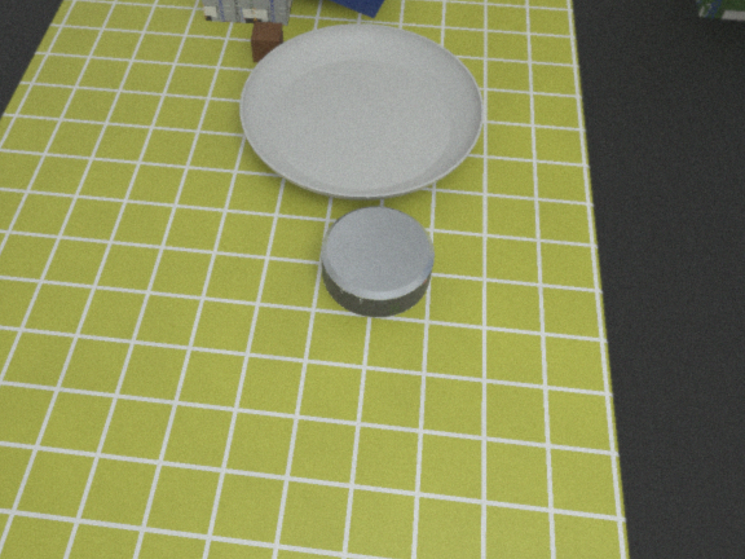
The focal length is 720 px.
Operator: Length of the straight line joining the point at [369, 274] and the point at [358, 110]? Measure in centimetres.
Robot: 20.1 centimeters.
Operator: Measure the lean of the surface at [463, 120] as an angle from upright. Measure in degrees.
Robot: 57°.
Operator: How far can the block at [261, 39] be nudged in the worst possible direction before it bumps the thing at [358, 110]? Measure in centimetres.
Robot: 0.4 centimeters.
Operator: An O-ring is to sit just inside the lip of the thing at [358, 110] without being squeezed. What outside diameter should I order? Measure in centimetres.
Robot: 21.1 centimeters.
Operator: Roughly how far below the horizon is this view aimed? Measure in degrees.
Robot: 57°.
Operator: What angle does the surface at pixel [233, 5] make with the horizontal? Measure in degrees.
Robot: 90°.
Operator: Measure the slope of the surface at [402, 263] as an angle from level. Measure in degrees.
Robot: 0°.
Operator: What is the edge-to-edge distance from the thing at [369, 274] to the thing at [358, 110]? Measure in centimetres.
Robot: 1.3 centimeters.
